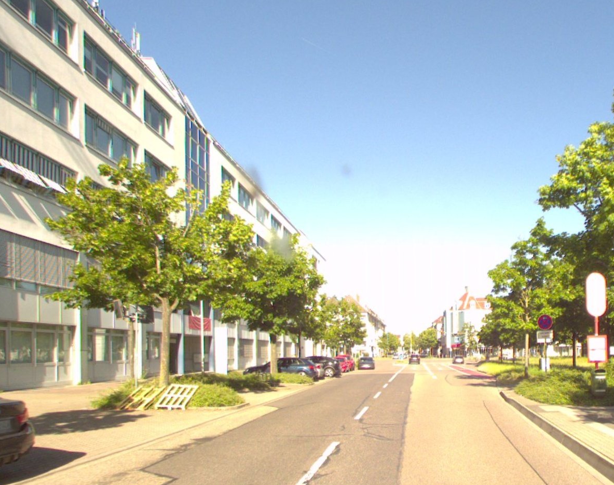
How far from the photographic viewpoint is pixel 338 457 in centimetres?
701

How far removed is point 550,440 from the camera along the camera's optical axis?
25.5 feet

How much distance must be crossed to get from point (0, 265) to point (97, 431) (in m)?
14.3

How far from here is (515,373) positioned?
1048 inches

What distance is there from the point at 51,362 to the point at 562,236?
22.5 m

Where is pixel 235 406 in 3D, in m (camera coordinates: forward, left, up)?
(14.91, 2.02, -4.73)

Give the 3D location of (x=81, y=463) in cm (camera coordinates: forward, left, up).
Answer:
(787, 326, -325)

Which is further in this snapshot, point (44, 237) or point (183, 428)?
point (44, 237)

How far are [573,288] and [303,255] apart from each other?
16292mm

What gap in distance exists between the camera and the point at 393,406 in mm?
13686

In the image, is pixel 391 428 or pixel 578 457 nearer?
pixel 578 457

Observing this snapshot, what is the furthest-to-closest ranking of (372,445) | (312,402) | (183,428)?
1. (312,402)
2. (183,428)
3. (372,445)

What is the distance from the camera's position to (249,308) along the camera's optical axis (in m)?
25.6

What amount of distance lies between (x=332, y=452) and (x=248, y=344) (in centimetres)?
4465

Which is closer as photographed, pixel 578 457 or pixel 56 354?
pixel 578 457

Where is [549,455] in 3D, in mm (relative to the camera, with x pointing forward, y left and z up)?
(6471, -3557, -3038)

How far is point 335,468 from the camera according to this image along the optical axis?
6.38 m

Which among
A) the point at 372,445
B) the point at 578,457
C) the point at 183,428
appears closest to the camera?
the point at 578,457

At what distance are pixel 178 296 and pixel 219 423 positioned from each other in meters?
6.33

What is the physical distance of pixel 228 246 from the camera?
1815cm

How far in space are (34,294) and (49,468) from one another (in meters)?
18.7

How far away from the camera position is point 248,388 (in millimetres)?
22660

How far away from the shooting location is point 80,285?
75.5ft
